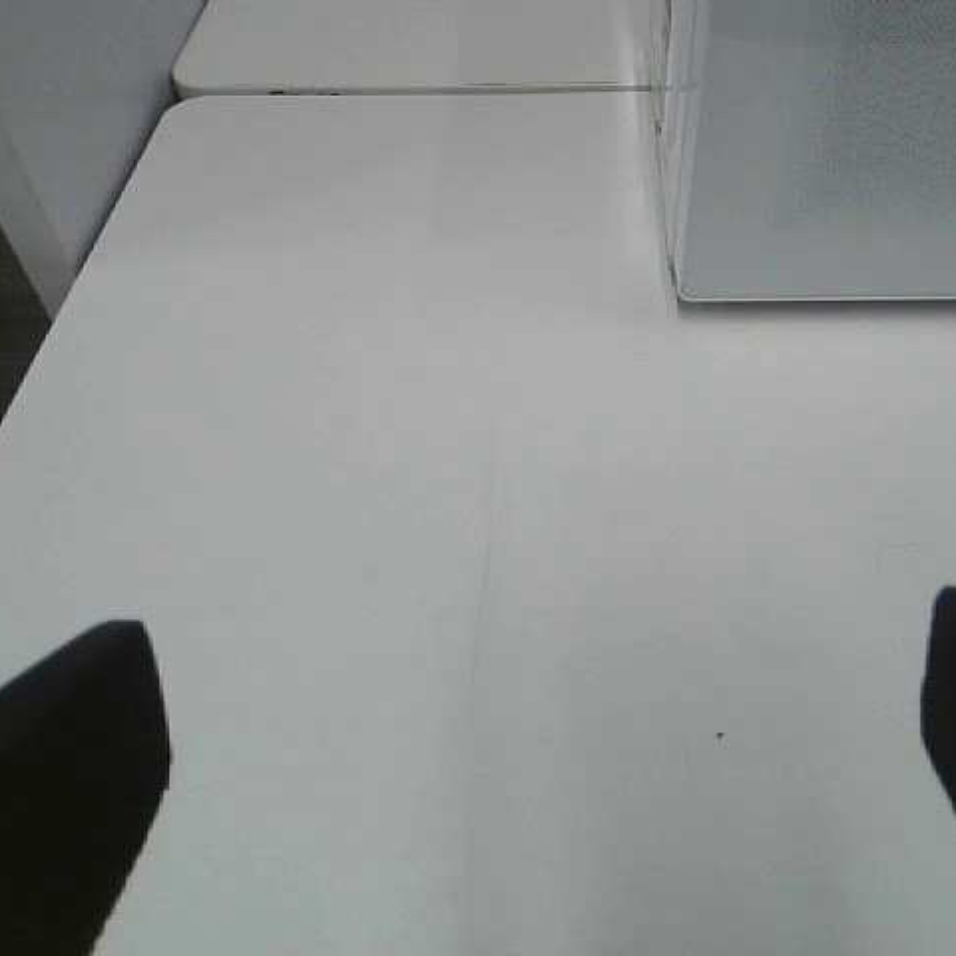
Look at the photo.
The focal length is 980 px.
can u tell if the white microwave at pixel [861, 148] is left or right of gripper
=> Right
How far ahead of your fingertips is the white microwave at pixel [861, 148], counting only the way the gripper faces?
=> 37.2 centimeters
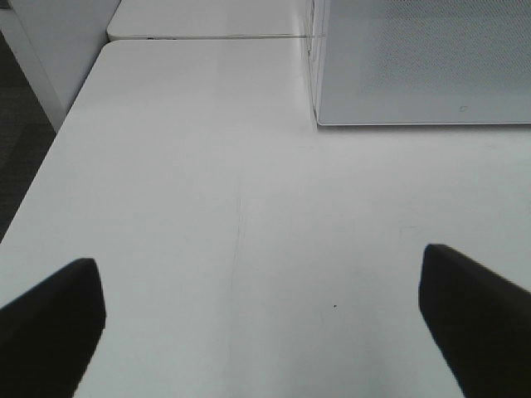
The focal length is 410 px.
can u tell if the white microwave at pixel [393, 61] is left or right of gripper
=> Right
How far ahead of your fingertips is the white microwave at pixel [393, 61], counting only the way the gripper faces?
=> 37.8 centimeters
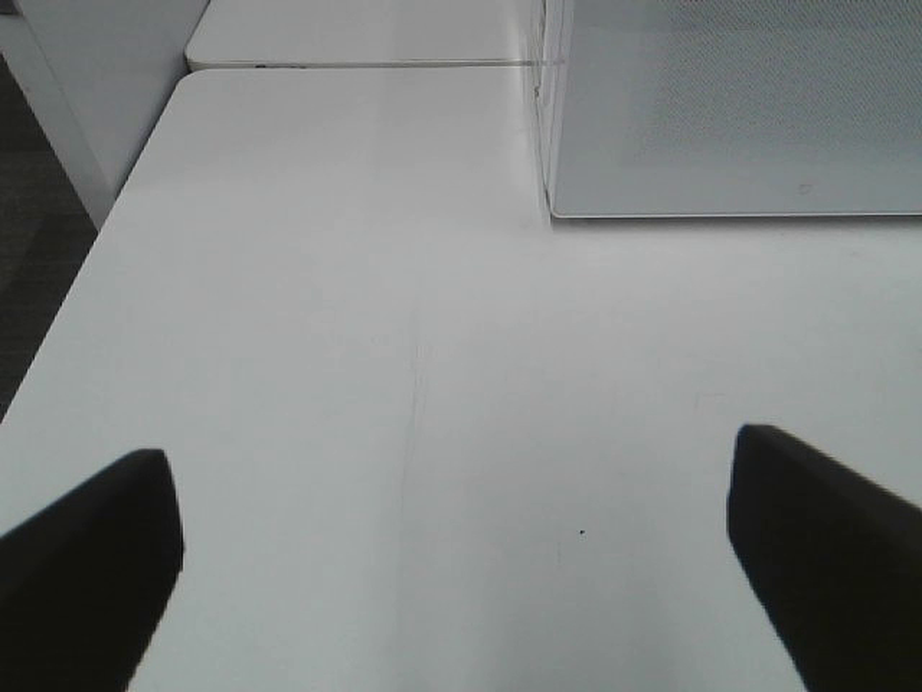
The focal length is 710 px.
can u tell if the white microwave at pixel [683, 107] is left or right of gripper
=> Right
How far ahead of your fingertips is the white microwave at pixel [683, 107], counting only the way the gripper faces?
=> 37.8 centimeters
